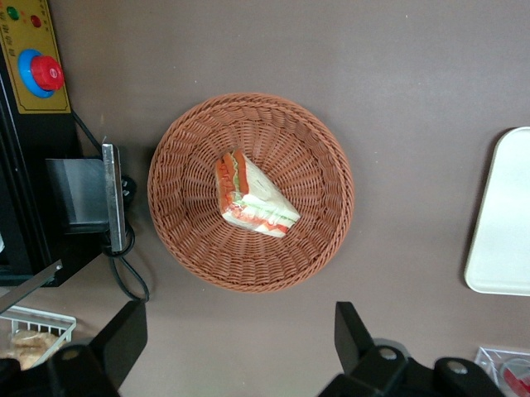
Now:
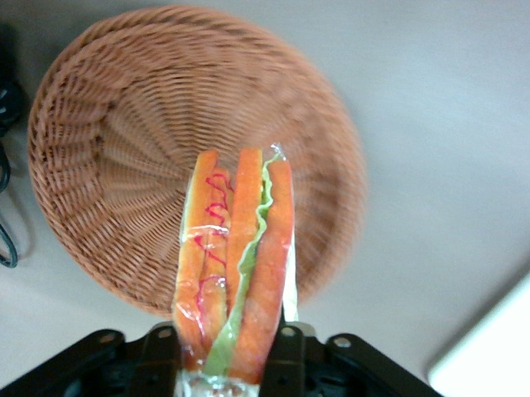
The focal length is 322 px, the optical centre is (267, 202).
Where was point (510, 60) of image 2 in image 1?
[396, 54]
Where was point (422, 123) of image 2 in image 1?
[366, 106]
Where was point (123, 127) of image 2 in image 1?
[194, 177]
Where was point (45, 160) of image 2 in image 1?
[159, 209]
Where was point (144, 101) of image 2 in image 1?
[203, 157]
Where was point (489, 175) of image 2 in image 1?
[423, 119]
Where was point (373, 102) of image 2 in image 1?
[331, 106]
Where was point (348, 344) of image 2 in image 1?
on the gripper
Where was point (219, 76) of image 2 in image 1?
[240, 126]
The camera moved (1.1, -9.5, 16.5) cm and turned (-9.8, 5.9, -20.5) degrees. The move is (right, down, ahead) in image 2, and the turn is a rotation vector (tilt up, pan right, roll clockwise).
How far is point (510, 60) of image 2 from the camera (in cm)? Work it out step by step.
In image 1: (396, 54)
Lens distortion: small
Without the rotation = (396, 54) rotated by (9.8, -5.9, 20.5) degrees = (423, 44)
Disparity in x = 423 - 510 = -87 px
Pixels from centre = 423 - 267 = 156 px
Depth = (focal length · move right - pixels from centre · move ahead) / disparity = (322 · 1.1 - 156 · 16.5) / (-87) = (354.2 - 2574) / (-87) = -2219.8 / (-87) = 25.5 cm
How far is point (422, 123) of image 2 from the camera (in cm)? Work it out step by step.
In image 1: (366, 106)
Lens distortion: small
Without the rotation = (366, 106) rotated by (9.8, -5.9, 20.5) degrees = (373, 85)
Disparity in x = 373 - 422 = -49 px
Pixels from centre = 373 - 267 = 106 px
Depth = (focal length · move right - pixels from centre · move ahead) / disparity = (322 · 1.1 - 106 · 16.5) / (-49) = (354.2 - 1749) / (-49) = -1394.8 / (-49) = 28.5 cm
